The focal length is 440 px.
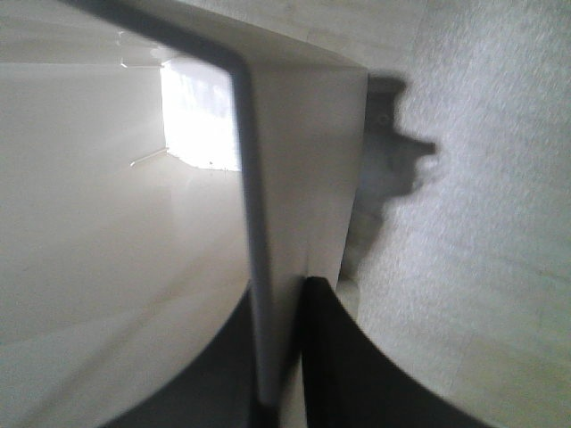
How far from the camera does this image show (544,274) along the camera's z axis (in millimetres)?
632

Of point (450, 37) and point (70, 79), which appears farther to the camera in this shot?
point (450, 37)

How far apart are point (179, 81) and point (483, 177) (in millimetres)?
447

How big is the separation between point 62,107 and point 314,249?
31.5cm

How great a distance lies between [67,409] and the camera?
187mm

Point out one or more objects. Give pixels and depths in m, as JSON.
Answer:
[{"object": "thin wall", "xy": [258, 223], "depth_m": 0.076}]

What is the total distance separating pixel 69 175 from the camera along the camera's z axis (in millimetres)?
387

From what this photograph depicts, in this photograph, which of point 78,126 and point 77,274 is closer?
point 77,274

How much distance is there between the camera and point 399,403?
0.209ft

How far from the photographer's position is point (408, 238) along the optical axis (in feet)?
2.258

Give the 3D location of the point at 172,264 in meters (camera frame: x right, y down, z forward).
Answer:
(-0.088, 0.049, 0.340)

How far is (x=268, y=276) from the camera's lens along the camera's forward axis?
0.294ft

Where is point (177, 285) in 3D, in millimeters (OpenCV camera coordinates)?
(-77, 61, 313)

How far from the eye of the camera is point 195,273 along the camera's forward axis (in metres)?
0.336

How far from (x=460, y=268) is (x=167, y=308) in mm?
516

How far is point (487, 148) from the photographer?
63.1cm

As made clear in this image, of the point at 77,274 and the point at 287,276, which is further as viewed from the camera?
the point at 77,274

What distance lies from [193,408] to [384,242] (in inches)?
25.98
